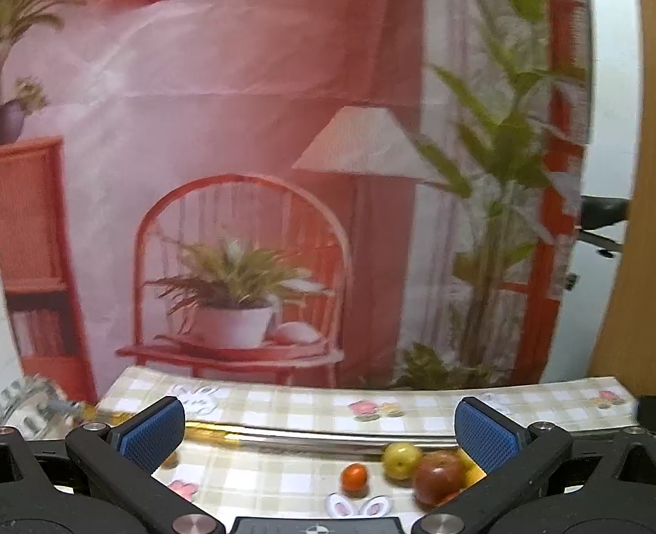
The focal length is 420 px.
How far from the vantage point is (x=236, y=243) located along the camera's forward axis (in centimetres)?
75.1

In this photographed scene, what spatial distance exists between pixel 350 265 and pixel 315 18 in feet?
1.511

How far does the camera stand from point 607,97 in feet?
3.617

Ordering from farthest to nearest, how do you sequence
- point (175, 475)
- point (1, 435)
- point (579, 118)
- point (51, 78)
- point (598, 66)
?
point (598, 66), point (579, 118), point (51, 78), point (175, 475), point (1, 435)

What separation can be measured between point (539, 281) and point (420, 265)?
11.25 inches

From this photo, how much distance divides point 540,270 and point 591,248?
1.341 ft

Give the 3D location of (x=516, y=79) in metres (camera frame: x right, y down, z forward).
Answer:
(0.370, -0.374, 0.713)

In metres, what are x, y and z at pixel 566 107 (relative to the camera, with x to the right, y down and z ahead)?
(0.499, -0.344, 0.737)

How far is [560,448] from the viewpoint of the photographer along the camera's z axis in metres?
0.080

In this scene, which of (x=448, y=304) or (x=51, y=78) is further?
(x=448, y=304)

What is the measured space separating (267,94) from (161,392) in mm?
525

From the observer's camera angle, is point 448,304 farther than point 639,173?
Yes

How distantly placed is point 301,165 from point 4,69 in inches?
25.23

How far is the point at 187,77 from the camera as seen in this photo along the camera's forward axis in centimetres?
65.3

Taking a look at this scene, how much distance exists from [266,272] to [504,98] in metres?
0.571

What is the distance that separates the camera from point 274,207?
0.740 m

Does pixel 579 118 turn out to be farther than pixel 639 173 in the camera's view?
Yes

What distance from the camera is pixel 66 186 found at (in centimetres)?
66.8

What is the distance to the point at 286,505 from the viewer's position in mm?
417

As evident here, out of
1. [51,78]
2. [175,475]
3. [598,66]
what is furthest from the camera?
[598,66]

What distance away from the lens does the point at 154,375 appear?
2.161ft

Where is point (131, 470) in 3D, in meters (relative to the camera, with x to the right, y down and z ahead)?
(-0.040, 0.041, 0.072)

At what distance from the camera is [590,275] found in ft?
3.696
